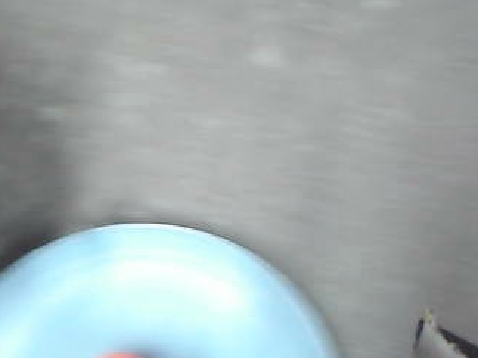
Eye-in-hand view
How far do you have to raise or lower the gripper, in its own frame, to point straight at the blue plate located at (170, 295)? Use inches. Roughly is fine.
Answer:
Down by 4 in.
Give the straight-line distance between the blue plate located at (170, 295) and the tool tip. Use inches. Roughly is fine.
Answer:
9 in.
